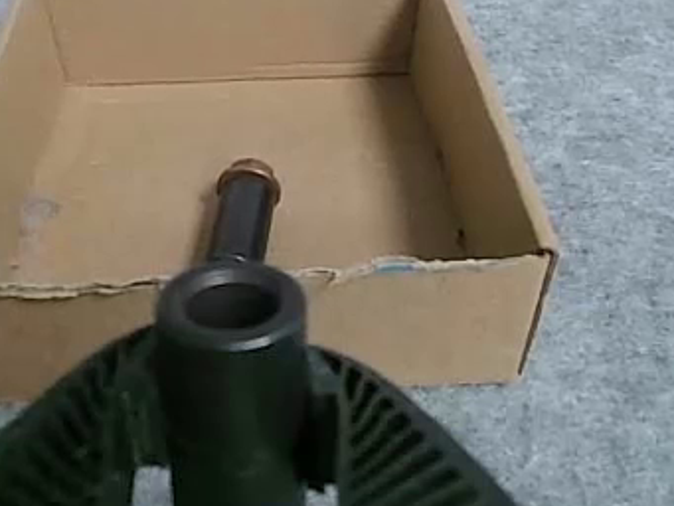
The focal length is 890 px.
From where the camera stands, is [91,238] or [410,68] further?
[410,68]

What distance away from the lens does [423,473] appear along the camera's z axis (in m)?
0.100

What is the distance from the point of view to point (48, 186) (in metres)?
0.304

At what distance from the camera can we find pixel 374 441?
106 millimetres

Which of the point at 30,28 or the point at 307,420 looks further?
the point at 30,28

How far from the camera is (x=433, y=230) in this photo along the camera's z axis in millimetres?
297

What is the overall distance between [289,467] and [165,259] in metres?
0.169

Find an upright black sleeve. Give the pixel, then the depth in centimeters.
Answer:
(232, 404), 11.2 centimeters

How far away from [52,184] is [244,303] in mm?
205

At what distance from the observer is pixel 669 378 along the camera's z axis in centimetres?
25.9

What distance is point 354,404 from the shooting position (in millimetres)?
115

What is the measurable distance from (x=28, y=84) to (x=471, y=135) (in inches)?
5.92

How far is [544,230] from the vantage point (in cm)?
22.5

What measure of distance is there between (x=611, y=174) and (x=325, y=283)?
0.152 metres

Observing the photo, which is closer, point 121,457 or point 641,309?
point 121,457

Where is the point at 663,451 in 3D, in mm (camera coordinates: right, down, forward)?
(84, 51, 242)

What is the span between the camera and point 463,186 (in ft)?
0.960

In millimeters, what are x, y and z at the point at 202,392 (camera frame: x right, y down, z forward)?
(-17, 17, 111)

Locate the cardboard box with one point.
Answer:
(125, 327)
